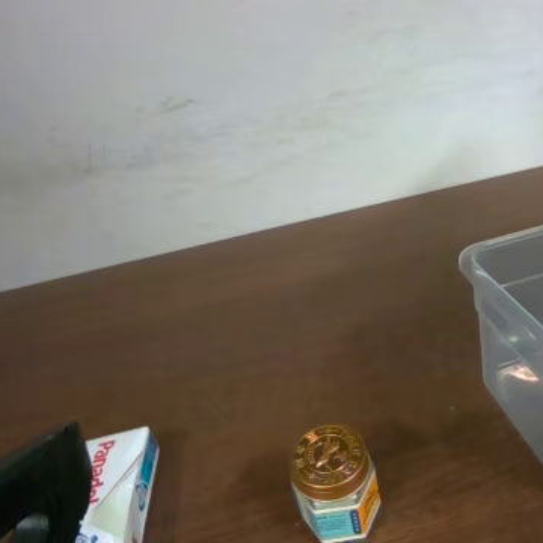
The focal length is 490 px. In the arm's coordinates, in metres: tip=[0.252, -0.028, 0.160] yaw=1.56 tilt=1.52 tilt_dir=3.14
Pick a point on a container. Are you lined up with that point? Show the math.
Container: at (334, 469)
Where the gripper would land if lowered straight down: below the picture
Gap right in the picture ~ -0.018 m
Gap up in the picture ~ 0.094 m
Picture right, in the arm's axes = (cos(yaw), sin(yaw)) = (cos(1.56), sin(1.56)) = (0.011, 1.000)
Picture up, in the arm's axes = (-sin(yaw), cos(yaw)) = (-1.000, 0.011)
Move = gap right * picture right + gap up * picture up = -0.018 * (0.011, 1.000) + 0.094 * (-1.000, 0.011) = (-0.094, -0.017) m
Target = tip + move = (0.252, -0.028) + (-0.094, -0.017) = (0.158, -0.045) m
Length of the move = sqrt((-0.094)**2 + (-0.017)**2) = 0.096 m
Lined up (within 0.02 m)? 0.096 >= 0.02, so no
